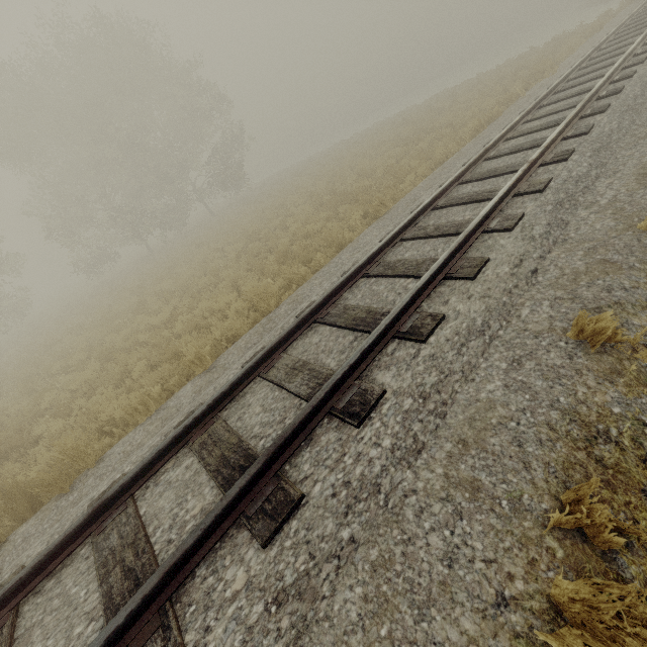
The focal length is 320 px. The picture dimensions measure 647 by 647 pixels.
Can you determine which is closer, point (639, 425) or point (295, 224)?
point (639, 425)

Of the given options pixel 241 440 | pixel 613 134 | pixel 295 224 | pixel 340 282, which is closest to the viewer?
pixel 241 440

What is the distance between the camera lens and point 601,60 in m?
10.5

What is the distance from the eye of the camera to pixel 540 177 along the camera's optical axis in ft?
18.6

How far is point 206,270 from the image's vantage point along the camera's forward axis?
14539 mm

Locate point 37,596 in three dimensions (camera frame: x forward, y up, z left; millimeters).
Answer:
(3174, -2683, 2802)

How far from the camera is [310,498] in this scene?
8.87 feet

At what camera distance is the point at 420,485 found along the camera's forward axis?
254cm

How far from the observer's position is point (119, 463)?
469 centimetres

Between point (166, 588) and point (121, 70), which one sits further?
point (121, 70)

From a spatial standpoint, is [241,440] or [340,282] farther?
[340,282]

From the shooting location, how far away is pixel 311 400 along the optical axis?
3312mm

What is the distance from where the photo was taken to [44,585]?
3.25 metres

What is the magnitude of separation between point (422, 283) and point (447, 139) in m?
11.6

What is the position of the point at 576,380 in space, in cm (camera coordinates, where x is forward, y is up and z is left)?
(268, -47, -210)

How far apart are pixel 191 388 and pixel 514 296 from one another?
502cm

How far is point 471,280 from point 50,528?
633 cm

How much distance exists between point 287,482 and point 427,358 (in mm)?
1831

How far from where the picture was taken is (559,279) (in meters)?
3.67

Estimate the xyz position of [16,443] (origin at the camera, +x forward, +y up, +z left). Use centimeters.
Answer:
(722, -267, 685)

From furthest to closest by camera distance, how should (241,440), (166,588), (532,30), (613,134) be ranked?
(532,30) → (613,134) → (241,440) → (166,588)

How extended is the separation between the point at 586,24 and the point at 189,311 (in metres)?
32.2
